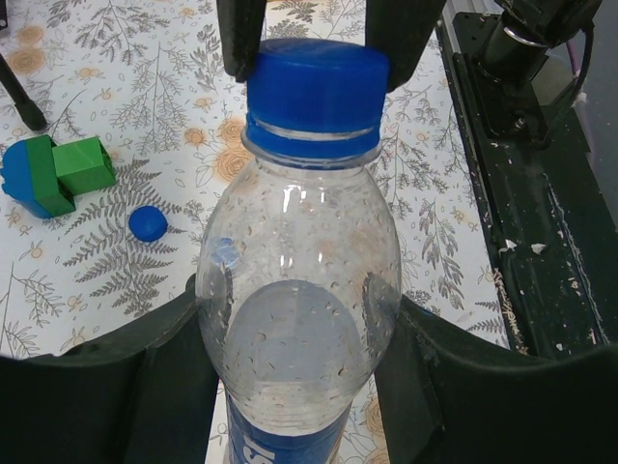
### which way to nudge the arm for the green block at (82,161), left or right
left

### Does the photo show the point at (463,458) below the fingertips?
yes

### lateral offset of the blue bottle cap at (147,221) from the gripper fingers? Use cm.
left: 13 cm

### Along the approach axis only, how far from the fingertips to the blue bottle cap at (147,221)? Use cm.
~13 cm

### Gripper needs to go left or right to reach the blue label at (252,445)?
left

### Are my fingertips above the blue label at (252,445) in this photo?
yes

